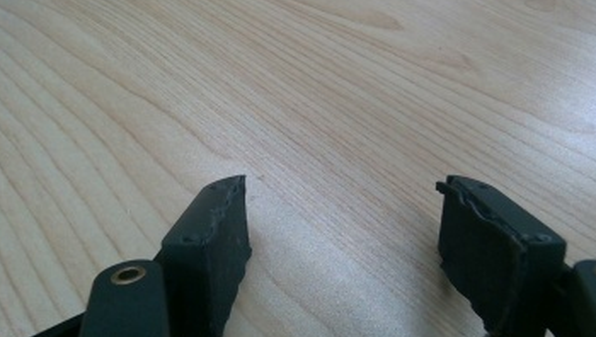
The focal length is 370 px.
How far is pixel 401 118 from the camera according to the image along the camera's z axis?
13.2cm

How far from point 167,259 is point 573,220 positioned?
0.378ft

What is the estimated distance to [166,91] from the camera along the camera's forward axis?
0.14 m

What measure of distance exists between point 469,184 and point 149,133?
10.6cm

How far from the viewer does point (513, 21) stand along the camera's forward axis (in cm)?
15.9

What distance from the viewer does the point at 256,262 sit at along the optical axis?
10.6 cm

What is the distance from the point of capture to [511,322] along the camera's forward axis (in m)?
0.07

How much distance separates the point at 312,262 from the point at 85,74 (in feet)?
0.39

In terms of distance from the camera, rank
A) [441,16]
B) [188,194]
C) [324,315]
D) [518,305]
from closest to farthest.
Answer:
[518,305] → [324,315] → [188,194] → [441,16]

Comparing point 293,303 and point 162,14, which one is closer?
point 293,303

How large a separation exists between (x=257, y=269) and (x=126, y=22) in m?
0.13

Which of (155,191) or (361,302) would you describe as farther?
(155,191)

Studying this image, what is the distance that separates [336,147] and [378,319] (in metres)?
0.06

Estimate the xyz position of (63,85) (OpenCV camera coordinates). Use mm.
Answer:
(-91, -32, 148)

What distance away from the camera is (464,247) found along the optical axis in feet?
0.26

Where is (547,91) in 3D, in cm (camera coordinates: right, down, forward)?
(9.5, -2.9, 13.7)

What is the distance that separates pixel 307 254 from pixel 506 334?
0.06m

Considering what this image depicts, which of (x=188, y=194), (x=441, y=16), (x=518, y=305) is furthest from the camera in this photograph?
(x=441, y=16)

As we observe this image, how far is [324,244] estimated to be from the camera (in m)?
0.11

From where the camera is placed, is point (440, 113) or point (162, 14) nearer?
point (440, 113)

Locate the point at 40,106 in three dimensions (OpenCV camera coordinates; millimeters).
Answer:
(-96, -23, 143)

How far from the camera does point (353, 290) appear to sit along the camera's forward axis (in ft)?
0.33

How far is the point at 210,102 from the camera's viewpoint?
14.0 cm
